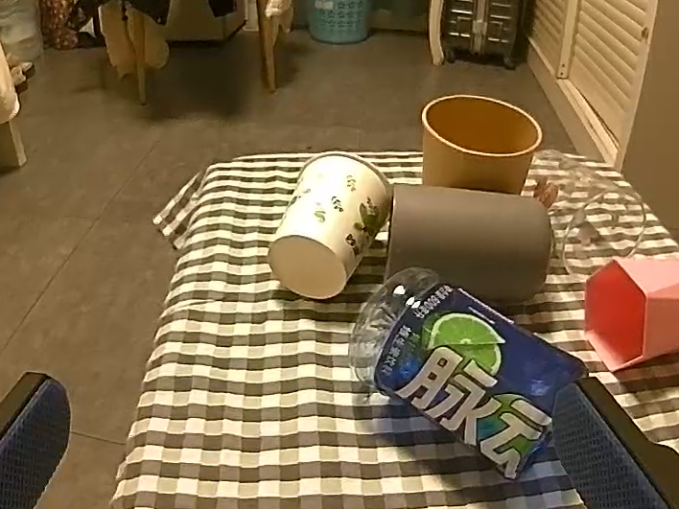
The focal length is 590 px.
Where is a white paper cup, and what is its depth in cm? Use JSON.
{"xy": [339, 207], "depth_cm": 37.0}
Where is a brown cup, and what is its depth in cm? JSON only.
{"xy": [499, 133], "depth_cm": 43.4}
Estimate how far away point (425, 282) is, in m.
0.292
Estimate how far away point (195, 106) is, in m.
1.968
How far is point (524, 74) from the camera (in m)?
2.246
